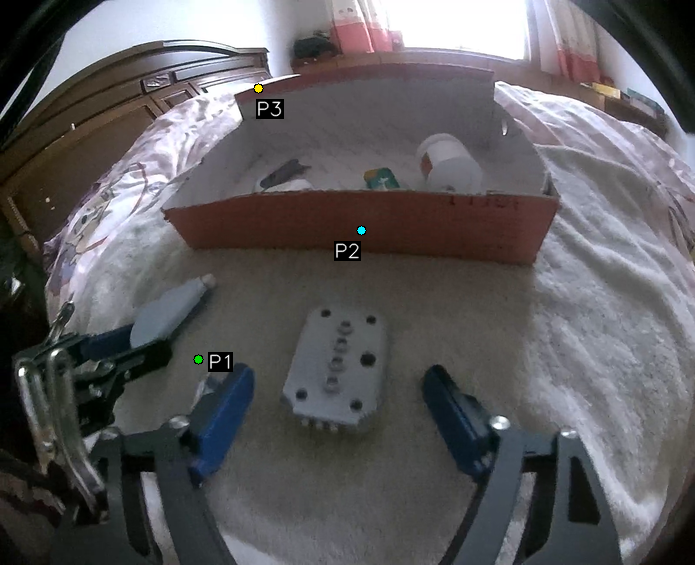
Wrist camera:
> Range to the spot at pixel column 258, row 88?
~22cm
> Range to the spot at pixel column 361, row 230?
~15cm
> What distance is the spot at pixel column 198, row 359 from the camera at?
~15cm
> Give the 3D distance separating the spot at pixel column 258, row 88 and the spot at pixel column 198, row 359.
~28cm
